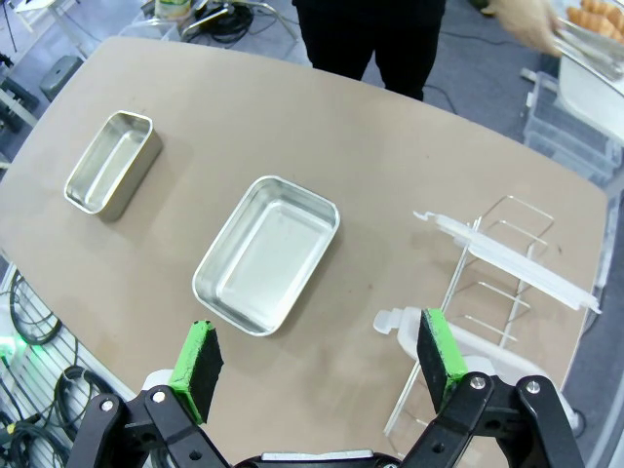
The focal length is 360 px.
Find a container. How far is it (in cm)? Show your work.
Position in the image: (250, 278)
Edge pixels: (225, 319), (303, 189)
Size in pixels = sqrt((303 - 225)^2 + (319 - 189)^2) = 152 px
Real size: about 19.6 cm
Distance = focal length * real size / size in pixels = 360 * 19.6 / 152 = 46.4 cm
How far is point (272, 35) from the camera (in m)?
1.80
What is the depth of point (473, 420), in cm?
7.3
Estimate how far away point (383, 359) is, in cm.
41.2
